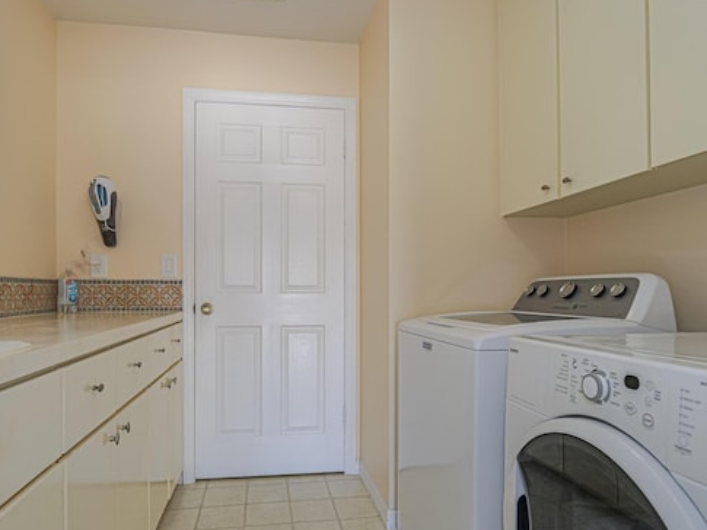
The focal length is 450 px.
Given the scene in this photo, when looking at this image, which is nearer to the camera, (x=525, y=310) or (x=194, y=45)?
(x=525, y=310)

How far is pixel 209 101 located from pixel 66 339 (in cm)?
182

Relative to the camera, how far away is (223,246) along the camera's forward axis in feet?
7.86

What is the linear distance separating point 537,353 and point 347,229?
160cm

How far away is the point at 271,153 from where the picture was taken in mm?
2477

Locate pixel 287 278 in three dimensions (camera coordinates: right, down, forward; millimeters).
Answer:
(-362, 80, 2445)

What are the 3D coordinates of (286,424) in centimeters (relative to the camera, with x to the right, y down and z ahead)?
(-37, 87, 239)

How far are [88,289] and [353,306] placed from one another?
1.37 m

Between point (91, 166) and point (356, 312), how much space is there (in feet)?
5.18

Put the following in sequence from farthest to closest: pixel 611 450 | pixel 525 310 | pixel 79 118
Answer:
pixel 79 118
pixel 525 310
pixel 611 450

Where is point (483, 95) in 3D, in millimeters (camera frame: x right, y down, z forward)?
(565, -740, 2068)

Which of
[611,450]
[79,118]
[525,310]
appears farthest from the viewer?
[79,118]

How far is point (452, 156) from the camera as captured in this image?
6.63 feet

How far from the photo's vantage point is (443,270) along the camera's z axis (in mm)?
1985

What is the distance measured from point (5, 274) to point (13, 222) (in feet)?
0.77

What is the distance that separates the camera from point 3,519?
26.0 inches

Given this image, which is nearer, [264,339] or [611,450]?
[611,450]

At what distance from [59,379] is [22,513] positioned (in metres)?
0.25

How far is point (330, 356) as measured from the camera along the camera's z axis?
2.46m

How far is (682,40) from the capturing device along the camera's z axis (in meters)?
1.18

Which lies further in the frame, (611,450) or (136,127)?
(136,127)

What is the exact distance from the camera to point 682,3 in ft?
3.86

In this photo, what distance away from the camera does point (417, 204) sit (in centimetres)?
198
